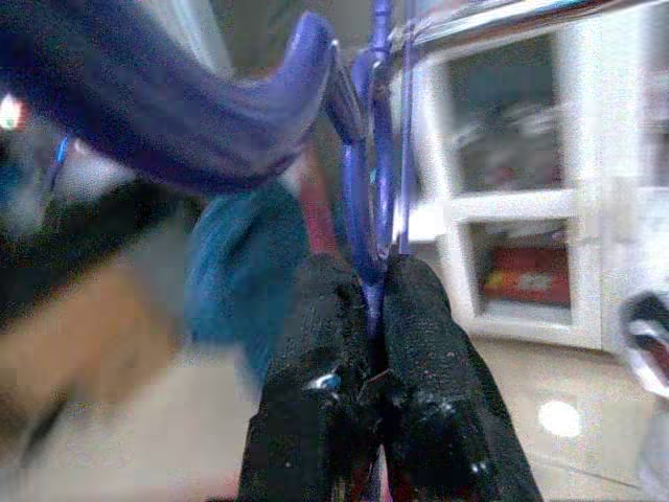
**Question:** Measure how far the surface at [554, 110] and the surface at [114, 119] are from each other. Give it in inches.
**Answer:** Approx. 36.6 in.

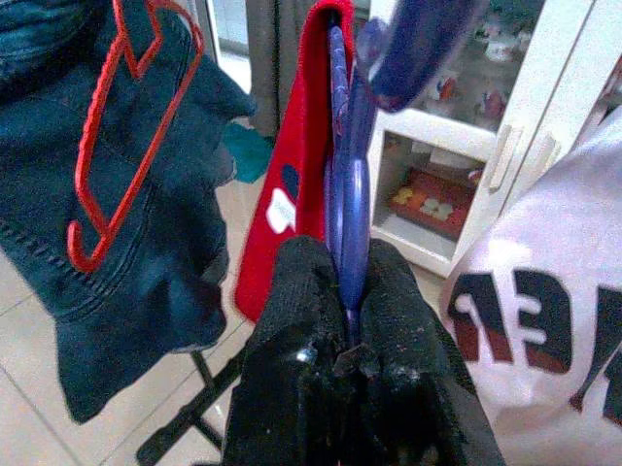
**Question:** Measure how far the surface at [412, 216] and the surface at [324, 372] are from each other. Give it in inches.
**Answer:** Approx. 41.3 in.

